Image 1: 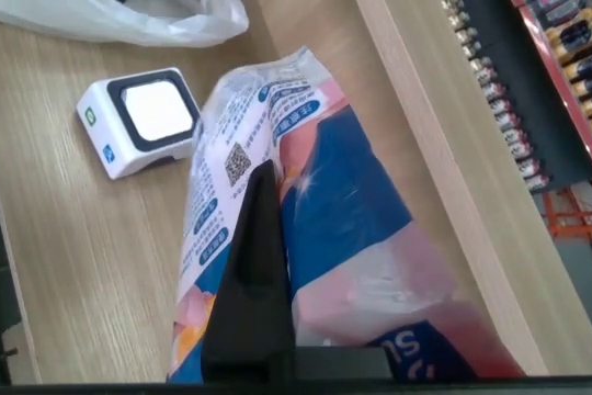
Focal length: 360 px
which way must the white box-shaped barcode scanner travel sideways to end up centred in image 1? right
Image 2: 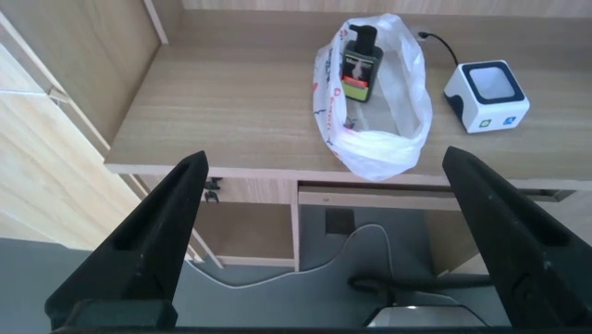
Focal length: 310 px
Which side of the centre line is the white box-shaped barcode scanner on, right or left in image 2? right
